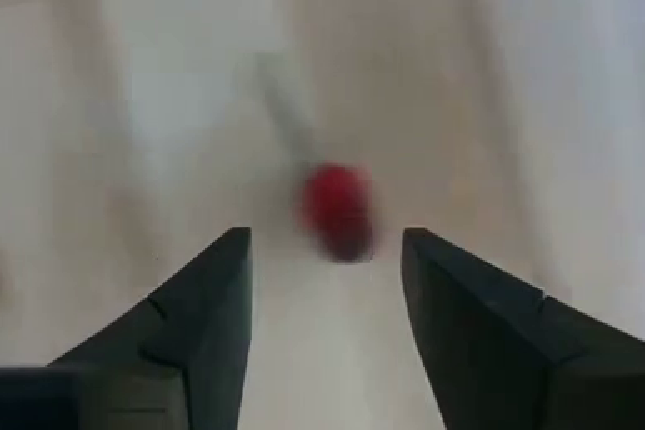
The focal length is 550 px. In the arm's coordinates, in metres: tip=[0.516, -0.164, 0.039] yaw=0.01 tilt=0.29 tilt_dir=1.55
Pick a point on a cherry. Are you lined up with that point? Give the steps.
Cherry: pixel (339, 209)
Going straight down, the gripper lands at: (331, 221)
Error right in the image ≈ 0.002 m
Error up in the image ≈ 0.003 m
Image right, in the arm's axes = (cos(yaw), sin(yaw)) = (cos(0.01), sin(0.01)) = (1.000, 0.010)
Image up, in the arm's axes = (-sin(yaw), cos(yaw)) = (-0.010, 1.000)
Move = error right * image right + error up * image up = 0.002 * (1.000, 0.010) + 0.003 * (-0.010, 1.000) = (0.002, 0.003) m
Target = tip + move = (0.516, -0.164) + (0.002, 0.003) = (0.518, -0.161) m
Distance to move = sqrt(0.002^2 + 0.003^2) = 0.004 m
Lined up (within 0.02 m)? 0.004 < 0.02, so yes
